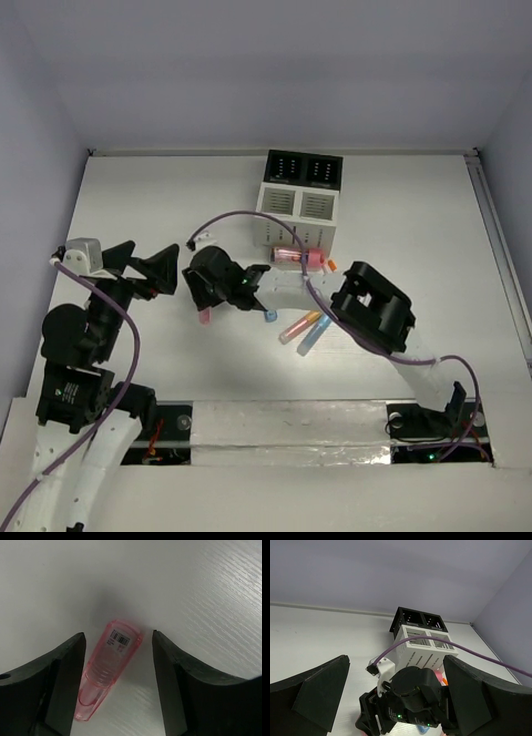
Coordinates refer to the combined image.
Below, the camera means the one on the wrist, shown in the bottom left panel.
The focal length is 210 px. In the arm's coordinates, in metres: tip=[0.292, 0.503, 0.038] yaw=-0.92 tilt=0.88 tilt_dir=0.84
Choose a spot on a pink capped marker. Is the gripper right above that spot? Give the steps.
Pink capped marker: at (109, 667)
Spot straight below the gripper: (118, 636)
Offset right in the picture ≈ -0.004 m
Offset up in the picture ≈ -0.021 m
Picture right, in the arm's axes = (cos(yaw), sin(yaw)) = (cos(-0.92), sin(-0.92)) = (0.606, -0.796)
Picture up, in the arm's axes = (-sin(yaw), cos(yaw)) = (0.796, 0.606)
Move = offset right × picture right + offset up × picture up = -0.004 × (0.606, -0.796) + (-0.021) × (0.796, 0.606) = (-0.019, -0.010) m
Target = tip + move = (0.292, 0.503) + (-0.019, -0.010) = (0.273, 0.493) m
Length of the move = √((-0.019)² + (-0.010)²) = 0.021 m
Lined up (within 0.02 m)? 0.021 ≥ 0.02, so no
